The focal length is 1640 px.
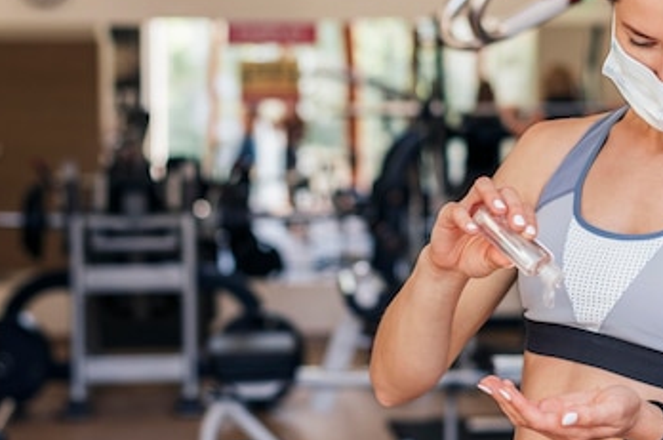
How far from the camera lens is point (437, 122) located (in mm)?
6616

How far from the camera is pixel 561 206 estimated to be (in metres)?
1.49

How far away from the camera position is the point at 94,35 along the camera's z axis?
9.68 metres

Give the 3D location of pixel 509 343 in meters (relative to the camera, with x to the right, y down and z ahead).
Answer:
(1.00, 0.69, 9.13)

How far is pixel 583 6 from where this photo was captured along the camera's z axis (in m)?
9.49

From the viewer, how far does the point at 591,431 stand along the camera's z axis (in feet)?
4.07

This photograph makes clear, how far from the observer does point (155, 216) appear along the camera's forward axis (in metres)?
7.45

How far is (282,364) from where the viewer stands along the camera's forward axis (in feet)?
17.5

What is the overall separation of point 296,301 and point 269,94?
1.26 m

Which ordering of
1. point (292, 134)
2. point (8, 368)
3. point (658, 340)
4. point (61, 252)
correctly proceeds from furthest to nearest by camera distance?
point (61, 252) > point (292, 134) > point (8, 368) > point (658, 340)

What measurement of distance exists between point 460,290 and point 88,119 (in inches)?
337

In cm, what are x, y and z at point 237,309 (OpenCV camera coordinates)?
(-56, 53, 971)

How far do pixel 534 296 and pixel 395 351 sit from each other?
15 centimetres

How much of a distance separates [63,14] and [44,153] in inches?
37.5

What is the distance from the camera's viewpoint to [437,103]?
6714 mm

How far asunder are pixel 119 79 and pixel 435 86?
331cm

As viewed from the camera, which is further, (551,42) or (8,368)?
(551,42)

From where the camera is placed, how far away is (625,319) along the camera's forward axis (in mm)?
1413

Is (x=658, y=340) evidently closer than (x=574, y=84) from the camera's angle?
Yes

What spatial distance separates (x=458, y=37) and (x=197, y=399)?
453 centimetres

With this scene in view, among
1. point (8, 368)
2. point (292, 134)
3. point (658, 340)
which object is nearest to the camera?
point (658, 340)

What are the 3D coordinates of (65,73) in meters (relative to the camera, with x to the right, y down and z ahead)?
(-1.58, -0.87, 9.81)

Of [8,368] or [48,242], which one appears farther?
[48,242]
